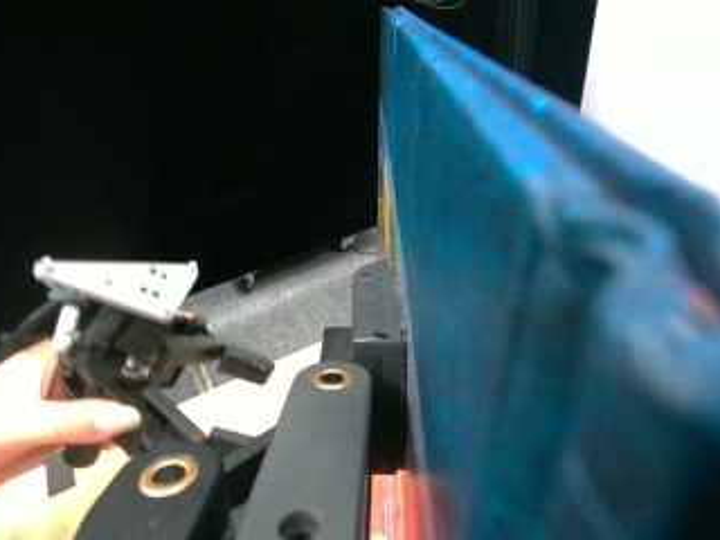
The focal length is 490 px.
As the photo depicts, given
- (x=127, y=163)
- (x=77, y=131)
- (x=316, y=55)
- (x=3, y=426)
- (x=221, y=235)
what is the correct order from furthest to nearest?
(x=221, y=235) → (x=316, y=55) → (x=127, y=163) → (x=77, y=131) → (x=3, y=426)

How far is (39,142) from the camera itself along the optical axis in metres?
1.05

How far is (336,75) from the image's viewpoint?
53.88 inches

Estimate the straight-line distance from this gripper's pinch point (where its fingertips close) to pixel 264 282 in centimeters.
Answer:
172.3

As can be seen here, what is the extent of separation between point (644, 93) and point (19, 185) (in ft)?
5.35

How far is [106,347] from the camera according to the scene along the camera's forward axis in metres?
0.30

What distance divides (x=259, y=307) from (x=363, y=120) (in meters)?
0.70

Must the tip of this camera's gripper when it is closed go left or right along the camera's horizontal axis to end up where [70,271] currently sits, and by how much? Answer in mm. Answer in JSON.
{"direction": "left", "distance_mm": 178}

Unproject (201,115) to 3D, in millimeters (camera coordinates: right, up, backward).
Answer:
(-392, 382, -1217)

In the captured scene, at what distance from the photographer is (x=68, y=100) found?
3.429 feet

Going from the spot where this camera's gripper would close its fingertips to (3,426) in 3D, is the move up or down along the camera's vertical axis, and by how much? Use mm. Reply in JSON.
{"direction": "down", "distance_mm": 80}

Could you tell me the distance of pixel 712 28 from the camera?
3.884 ft

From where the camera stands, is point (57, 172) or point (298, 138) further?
point (298, 138)

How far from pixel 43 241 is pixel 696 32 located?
5.526ft

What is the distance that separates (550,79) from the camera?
4.401ft

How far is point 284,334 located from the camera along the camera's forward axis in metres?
1.53

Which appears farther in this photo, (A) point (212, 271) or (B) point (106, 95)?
(A) point (212, 271)

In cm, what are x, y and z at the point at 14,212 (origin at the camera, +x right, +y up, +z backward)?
(-76.0, 12.7, -108.7)

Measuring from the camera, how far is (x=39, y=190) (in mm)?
1094

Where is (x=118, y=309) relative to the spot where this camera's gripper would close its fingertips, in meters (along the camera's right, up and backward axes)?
(-0.157, -0.017, -0.184)

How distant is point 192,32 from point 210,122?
208 millimetres

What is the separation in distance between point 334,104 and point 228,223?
46.0 centimetres

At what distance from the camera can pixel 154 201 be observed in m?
1.25

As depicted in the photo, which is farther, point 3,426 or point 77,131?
point 77,131

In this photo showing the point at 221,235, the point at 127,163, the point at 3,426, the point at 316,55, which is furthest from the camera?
the point at 221,235

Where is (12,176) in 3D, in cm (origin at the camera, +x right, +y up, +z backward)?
(-74.2, 20.0, -105.4)

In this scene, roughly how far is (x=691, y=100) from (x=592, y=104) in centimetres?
31.1
